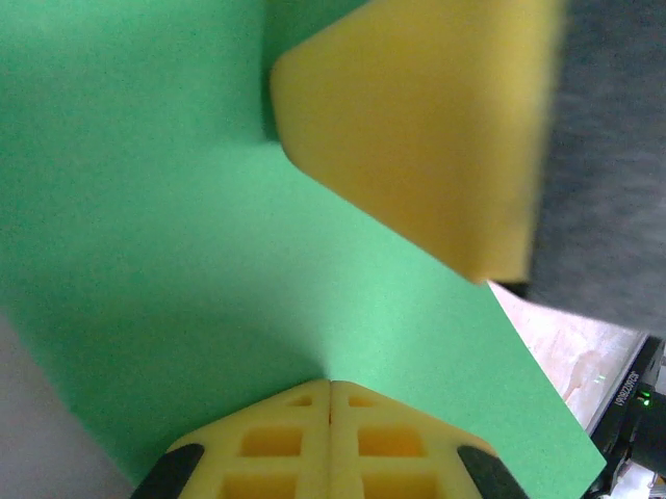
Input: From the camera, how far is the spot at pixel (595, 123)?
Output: Roughly 3.3 cm
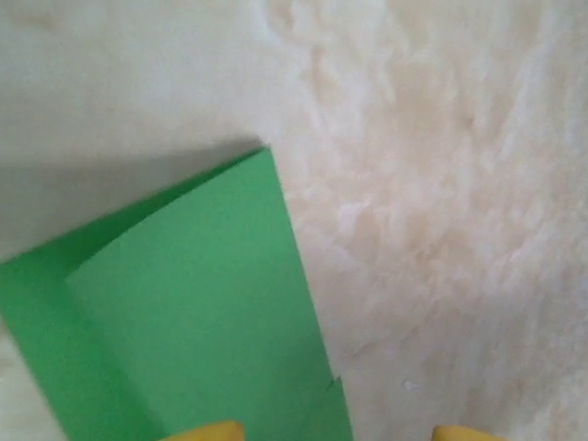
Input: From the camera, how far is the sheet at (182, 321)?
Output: Roughly 16.3 cm
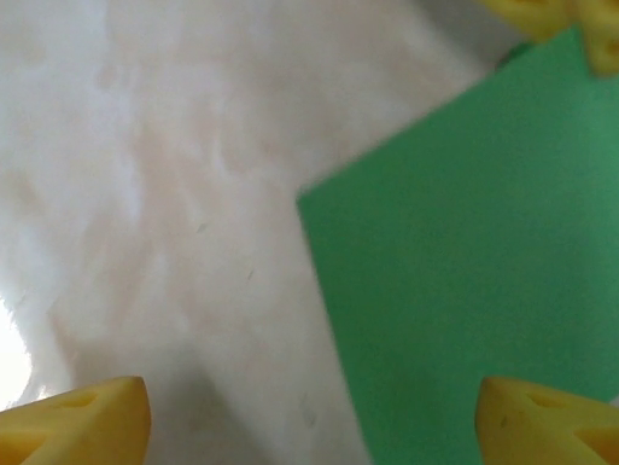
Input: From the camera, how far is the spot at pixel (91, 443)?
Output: Roughly 7.2 cm
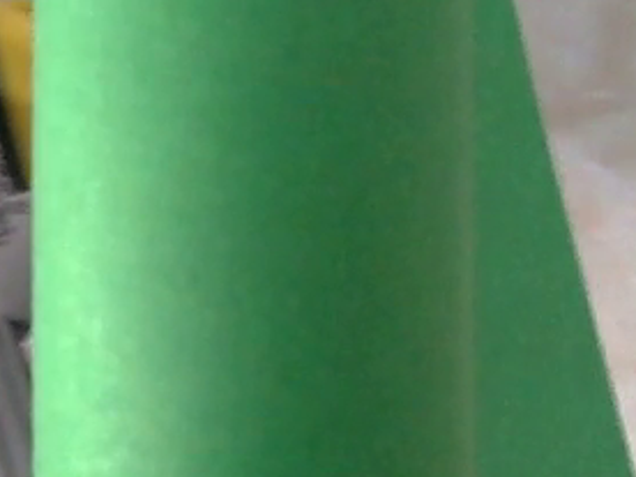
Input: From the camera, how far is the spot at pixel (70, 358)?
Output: Roughly 5.0 cm
